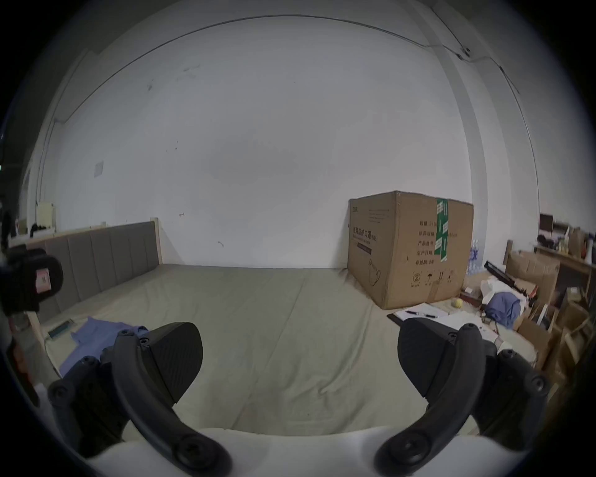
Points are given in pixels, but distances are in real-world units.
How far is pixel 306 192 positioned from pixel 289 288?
656mm

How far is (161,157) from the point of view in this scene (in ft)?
3.56

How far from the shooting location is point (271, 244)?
123.0 cm

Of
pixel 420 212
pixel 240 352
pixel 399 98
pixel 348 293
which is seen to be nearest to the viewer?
pixel 240 352

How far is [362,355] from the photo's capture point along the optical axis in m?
0.41

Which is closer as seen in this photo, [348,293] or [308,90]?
[348,293]

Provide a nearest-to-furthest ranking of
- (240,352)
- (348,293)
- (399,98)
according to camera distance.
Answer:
(240,352) < (348,293) < (399,98)

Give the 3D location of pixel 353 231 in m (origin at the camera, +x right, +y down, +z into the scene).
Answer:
(0.372, -0.051, 1.136)

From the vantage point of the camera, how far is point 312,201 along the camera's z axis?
1.20m

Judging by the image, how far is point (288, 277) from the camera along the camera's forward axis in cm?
104.2

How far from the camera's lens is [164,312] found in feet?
1.78

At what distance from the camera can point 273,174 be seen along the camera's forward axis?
115.9 cm

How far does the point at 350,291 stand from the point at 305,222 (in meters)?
0.57

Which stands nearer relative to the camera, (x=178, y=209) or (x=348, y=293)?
(x=348, y=293)

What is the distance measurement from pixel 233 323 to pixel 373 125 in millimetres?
1539

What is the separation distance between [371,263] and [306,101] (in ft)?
4.00

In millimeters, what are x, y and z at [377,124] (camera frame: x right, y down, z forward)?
(618, -894, 1103)

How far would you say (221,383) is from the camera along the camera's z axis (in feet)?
1.00

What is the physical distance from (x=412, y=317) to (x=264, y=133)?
138.0 cm

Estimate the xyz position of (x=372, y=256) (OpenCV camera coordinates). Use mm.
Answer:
(371, 86, 824)

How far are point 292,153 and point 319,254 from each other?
0.74 meters

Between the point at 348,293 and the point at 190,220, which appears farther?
the point at 190,220

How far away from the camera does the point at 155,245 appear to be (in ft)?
3.66
